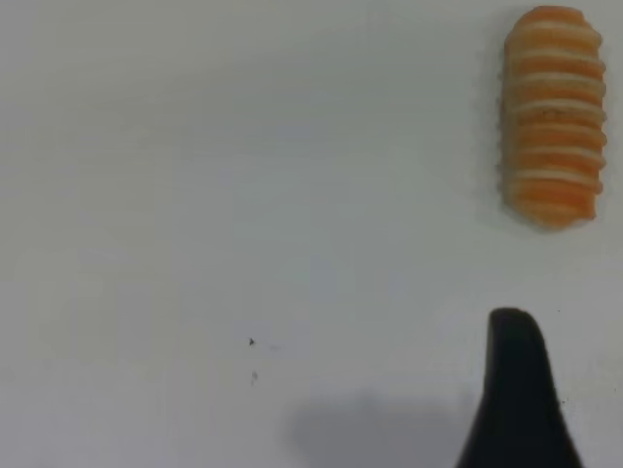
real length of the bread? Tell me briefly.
It comes to about 5.9 inches.
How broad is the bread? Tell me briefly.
roughly 2.5 inches
